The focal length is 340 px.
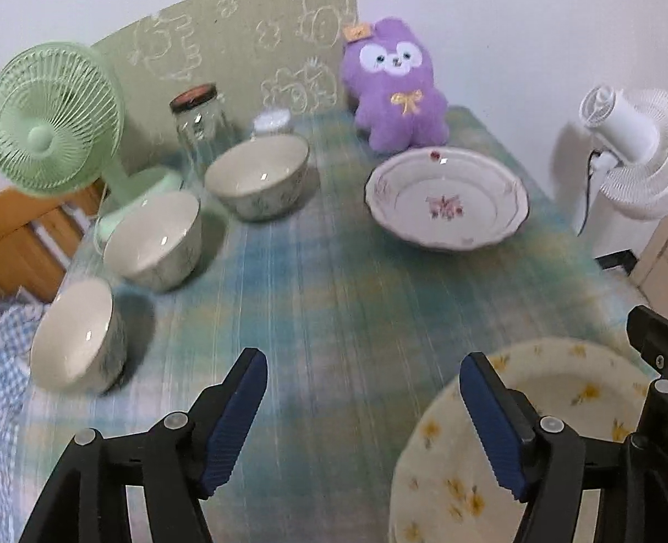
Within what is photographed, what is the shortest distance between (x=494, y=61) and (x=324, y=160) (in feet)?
1.23

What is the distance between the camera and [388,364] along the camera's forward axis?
0.847ft

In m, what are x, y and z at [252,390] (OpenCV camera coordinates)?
(-0.027, 0.038, 0.102)

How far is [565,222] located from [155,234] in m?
0.47

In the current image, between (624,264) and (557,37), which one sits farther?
(624,264)

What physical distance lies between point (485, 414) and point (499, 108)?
2.141 feet

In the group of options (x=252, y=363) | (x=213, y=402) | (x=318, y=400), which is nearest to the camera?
(x=213, y=402)

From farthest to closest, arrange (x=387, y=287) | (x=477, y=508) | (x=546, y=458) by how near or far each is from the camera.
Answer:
1. (x=387, y=287)
2. (x=477, y=508)
3. (x=546, y=458)

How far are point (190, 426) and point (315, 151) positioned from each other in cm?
47.0

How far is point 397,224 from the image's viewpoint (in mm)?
334

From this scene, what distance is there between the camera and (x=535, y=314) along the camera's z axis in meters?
0.26

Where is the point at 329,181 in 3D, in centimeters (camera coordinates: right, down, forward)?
(-0.7, -11.7, 43.1)

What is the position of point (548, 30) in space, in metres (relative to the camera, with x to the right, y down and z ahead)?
(0.390, -0.453, 0.414)

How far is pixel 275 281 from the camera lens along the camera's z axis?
0.34 metres

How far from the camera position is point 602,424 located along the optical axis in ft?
0.54

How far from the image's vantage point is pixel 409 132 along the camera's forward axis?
42.6 centimetres

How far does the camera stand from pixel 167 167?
20.76 inches

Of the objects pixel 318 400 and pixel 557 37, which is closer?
pixel 318 400

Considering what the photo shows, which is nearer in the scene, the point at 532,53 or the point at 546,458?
the point at 546,458

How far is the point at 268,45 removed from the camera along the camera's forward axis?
0.45 metres

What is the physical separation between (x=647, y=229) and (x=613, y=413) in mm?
1232

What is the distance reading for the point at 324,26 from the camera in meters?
0.43

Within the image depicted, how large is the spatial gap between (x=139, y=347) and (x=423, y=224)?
32.8 cm
